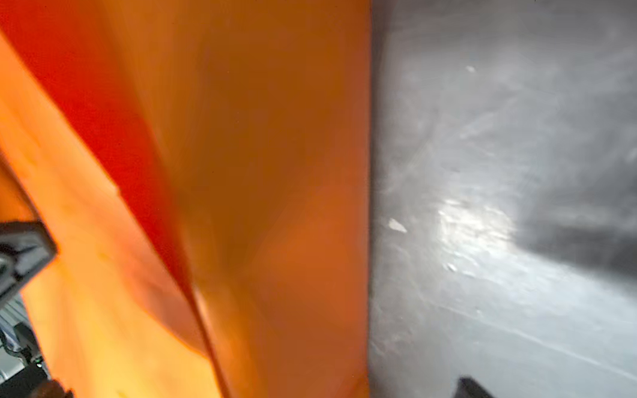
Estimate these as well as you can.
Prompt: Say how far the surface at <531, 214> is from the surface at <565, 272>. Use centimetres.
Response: 1.7 cm.

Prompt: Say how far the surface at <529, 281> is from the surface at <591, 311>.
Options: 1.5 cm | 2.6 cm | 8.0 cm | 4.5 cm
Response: 1.5 cm

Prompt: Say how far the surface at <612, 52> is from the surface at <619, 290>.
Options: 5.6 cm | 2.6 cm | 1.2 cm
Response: 5.6 cm

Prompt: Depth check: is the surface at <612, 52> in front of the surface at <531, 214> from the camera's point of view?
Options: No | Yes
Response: Yes

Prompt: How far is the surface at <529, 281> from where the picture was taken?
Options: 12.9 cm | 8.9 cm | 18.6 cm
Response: 12.9 cm

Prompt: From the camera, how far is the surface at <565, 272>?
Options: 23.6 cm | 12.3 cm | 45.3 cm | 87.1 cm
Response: 12.3 cm

